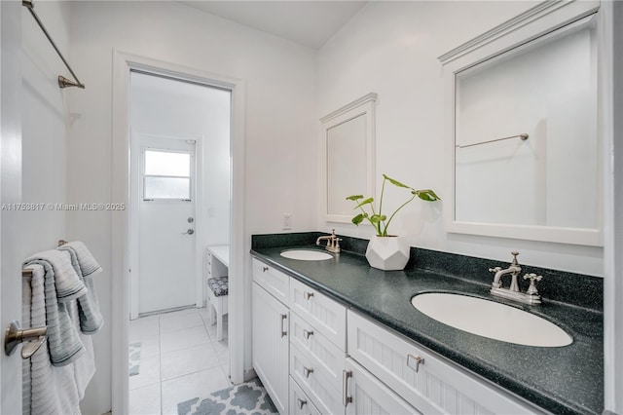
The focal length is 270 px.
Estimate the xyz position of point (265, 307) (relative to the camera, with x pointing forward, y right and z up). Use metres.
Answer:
(1.69, -0.28, -0.61)

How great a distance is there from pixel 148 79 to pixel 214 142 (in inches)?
33.9

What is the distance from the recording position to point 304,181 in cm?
216

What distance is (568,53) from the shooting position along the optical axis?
93 cm

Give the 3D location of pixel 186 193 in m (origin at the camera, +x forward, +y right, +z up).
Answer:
(3.21, -1.47, 0.17)

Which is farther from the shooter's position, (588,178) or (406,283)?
(406,283)

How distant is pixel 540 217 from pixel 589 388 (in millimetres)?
653

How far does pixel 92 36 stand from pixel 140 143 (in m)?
1.59

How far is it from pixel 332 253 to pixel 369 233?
0.30 meters

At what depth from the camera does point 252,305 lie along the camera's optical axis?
6.31ft

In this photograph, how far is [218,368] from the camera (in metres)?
2.01

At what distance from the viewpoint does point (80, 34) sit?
1.49 m

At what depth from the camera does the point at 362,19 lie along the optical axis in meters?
1.78

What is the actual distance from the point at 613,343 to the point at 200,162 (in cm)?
334

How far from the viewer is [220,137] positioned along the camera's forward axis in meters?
3.24

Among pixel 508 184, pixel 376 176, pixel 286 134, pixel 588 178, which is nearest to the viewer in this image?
pixel 588 178

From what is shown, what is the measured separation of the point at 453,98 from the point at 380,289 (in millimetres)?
915

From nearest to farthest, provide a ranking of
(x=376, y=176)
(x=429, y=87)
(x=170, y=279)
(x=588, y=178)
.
(x=588, y=178), (x=429, y=87), (x=376, y=176), (x=170, y=279)

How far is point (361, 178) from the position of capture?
5.94 ft

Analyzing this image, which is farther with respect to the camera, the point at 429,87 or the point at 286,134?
the point at 286,134

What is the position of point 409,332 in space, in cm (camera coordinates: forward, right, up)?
(72, 26, -33)

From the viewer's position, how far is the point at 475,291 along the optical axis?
1035 mm

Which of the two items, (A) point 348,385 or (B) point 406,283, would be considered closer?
(A) point 348,385
